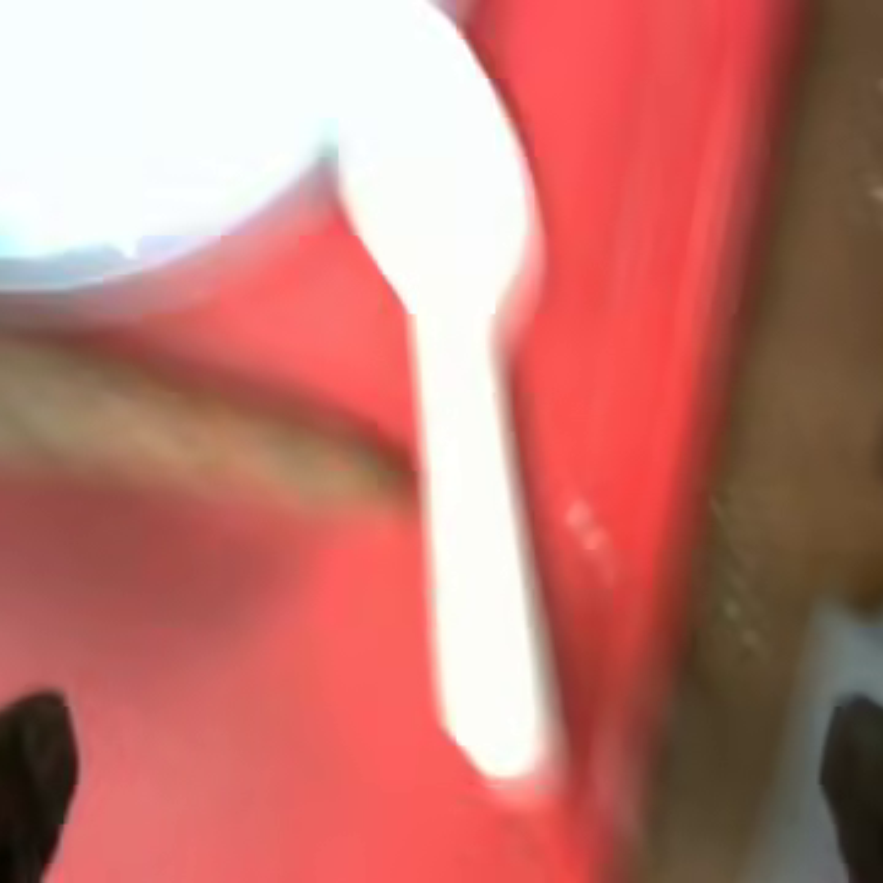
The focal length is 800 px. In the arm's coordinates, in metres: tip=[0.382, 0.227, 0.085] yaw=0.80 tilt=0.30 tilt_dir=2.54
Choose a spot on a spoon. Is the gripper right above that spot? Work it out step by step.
Spoon: pixel (432, 163)
Where the gripper would land: (469, 550)
Error right in the image: about -0.009 m
Error up in the image: about 0.082 m
Image right, in the arm's axes = (cos(yaw), sin(yaw)) = (cos(0.80), sin(0.80)) = (0.697, 0.717)
Image up, in the arm's axes = (-sin(yaw), cos(yaw)) = (-0.717, 0.697)
Move = error right * image right + error up * image up = -0.009 * (0.697, 0.717) + 0.082 * (-0.717, 0.697) = (-0.065, 0.051) m
New position = tip + move = (0.382, 0.227) + (-0.065, 0.051) = (0.317, 0.278) m
Distance to move = sqrt((-0.065)^2 + 0.051^2) = 0.083 m
Lined up (within 0.02 m)? 0.083 >= 0.02, so no
